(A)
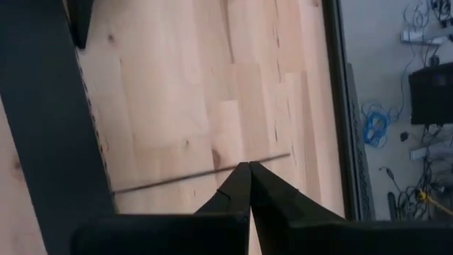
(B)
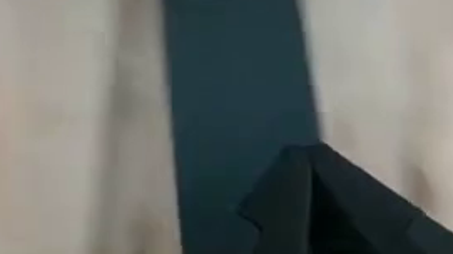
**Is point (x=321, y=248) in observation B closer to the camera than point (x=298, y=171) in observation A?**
Yep

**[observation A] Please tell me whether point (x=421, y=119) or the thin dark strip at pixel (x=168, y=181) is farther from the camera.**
Point (x=421, y=119)

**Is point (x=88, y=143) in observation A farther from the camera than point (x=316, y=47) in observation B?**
Nope

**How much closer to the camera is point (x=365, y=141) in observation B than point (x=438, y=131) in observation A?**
1763 millimetres

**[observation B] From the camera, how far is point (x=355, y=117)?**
About 247 millimetres

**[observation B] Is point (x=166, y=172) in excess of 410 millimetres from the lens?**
Nope

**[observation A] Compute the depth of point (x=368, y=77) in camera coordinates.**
About 1664 millimetres

